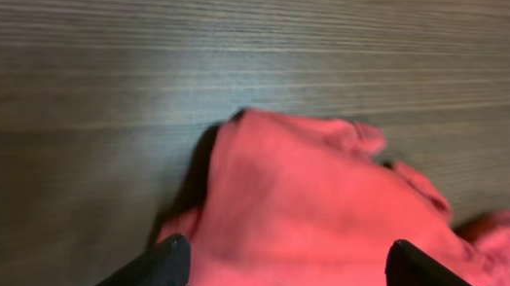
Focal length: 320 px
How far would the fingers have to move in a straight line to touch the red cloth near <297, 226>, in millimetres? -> 95
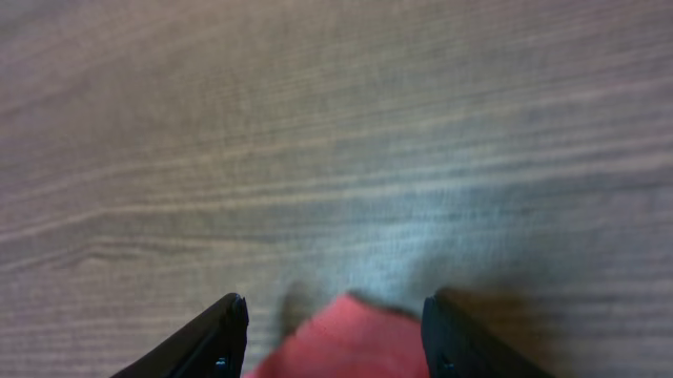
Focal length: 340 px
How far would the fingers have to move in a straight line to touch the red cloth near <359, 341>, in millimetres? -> 20
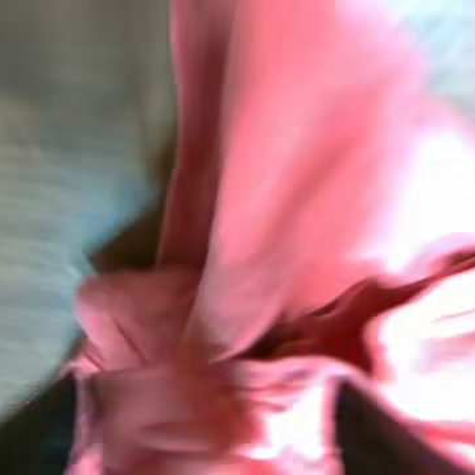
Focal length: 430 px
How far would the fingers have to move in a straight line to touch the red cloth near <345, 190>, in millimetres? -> 60
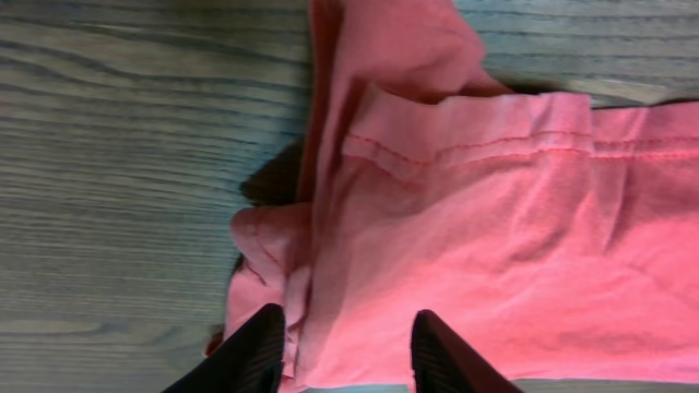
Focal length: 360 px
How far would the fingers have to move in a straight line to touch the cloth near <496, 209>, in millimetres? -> 71
